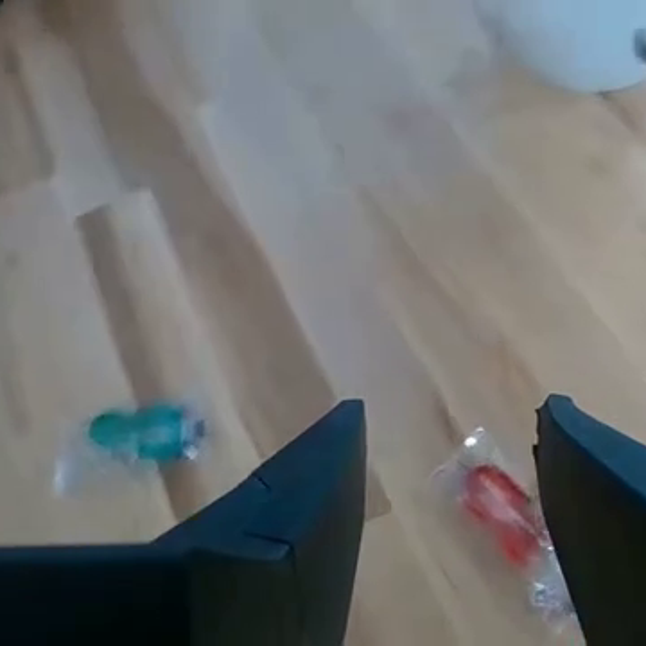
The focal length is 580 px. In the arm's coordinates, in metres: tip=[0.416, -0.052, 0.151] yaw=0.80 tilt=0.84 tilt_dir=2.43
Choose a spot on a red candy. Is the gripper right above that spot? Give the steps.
Red candy: at (499, 508)
Spot straight below the gripper: (451, 537)
Error right in the picture ≈ 0.021 m
Error up in the picture ≈ 0.012 m
Picture right, in the arm's axes = (cos(yaw), sin(yaw)) = (cos(0.80), sin(0.80)) = (0.697, 0.717)
Picture up, in the arm's axes = (-sin(yaw), cos(yaw)) = (-0.717, 0.697)
Move = error right × picture right + error up × picture up = 0.021 × (0.697, 0.717) + 0.012 × (-0.717, 0.697) = (0.006, 0.023) m
Target = tip + move = (0.416, -0.052) + (0.006, 0.023) = (0.422, -0.029) m
Distance to move = √(0.006² + 0.023²) = 0.024 m
Lined up (within 0.02 m)? 0.024 ≥ 0.02, so no
